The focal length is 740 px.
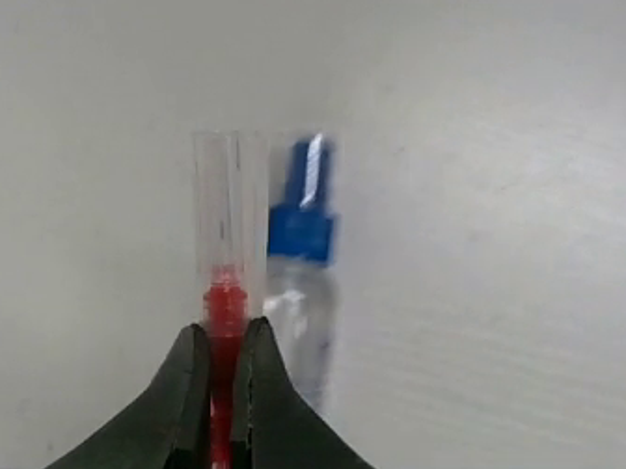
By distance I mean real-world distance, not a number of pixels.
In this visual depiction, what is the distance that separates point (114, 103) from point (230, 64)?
44 mm

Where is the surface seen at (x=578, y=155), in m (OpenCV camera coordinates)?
(0.088, -0.026, 0.253)

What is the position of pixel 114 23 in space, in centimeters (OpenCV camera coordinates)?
(-7.2, -7.7, 26.3)

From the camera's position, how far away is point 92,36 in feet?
0.863

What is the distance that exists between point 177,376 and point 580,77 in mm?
196

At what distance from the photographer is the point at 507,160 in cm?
25.3

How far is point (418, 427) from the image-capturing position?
0.246m

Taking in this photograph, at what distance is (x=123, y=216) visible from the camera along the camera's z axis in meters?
0.257

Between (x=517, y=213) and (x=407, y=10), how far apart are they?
80mm

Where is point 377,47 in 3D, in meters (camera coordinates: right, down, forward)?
(0.022, -0.065, 0.259)

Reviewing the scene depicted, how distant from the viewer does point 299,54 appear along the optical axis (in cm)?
26.0

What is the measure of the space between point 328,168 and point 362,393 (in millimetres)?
77

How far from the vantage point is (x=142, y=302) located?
253 millimetres

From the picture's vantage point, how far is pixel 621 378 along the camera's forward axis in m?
0.246

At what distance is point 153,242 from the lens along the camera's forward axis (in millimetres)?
255

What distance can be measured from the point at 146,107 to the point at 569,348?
0.166 m

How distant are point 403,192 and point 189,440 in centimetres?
17.7

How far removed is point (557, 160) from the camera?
9.96 inches
